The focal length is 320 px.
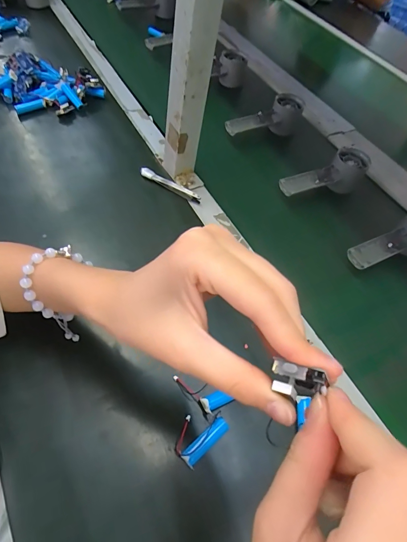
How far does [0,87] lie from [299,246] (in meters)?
0.581

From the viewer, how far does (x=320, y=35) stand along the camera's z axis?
1327 millimetres

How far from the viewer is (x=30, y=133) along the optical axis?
52.4 cm

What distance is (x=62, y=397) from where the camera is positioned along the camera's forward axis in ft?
1.061

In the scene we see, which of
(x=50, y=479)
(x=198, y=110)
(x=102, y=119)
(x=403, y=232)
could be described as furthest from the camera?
(x=102, y=119)

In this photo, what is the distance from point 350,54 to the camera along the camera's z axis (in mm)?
1367

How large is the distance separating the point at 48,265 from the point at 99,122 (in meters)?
0.417

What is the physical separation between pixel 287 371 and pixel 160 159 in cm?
46.1

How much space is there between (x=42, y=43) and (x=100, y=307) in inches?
32.15

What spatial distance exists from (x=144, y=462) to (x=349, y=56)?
169.7cm

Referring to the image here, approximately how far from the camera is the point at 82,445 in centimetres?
30.2

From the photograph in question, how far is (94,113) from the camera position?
1.906 feet

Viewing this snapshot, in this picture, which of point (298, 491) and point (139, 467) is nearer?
point (298, 491)

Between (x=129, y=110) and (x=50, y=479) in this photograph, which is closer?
(x=50, y=479)

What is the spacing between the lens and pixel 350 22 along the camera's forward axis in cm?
114.8

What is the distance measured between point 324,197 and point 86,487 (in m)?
0.523

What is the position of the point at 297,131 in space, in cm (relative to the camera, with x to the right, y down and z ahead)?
(18.1, -26.9, 60.8)

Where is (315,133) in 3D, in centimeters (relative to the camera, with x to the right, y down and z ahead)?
(21.7, -26.6, 61.1)

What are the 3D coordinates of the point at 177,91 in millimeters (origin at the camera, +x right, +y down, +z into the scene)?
(-32, -228, 399)

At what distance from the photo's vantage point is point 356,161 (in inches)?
20.47

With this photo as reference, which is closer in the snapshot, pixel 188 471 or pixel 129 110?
pixel 188 471

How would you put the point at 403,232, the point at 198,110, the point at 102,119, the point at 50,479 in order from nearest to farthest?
1. the point at 50,479
2. the point at 198,110
3. the point at 403,232
4. the point at 102,119

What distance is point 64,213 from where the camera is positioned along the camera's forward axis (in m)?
0.472
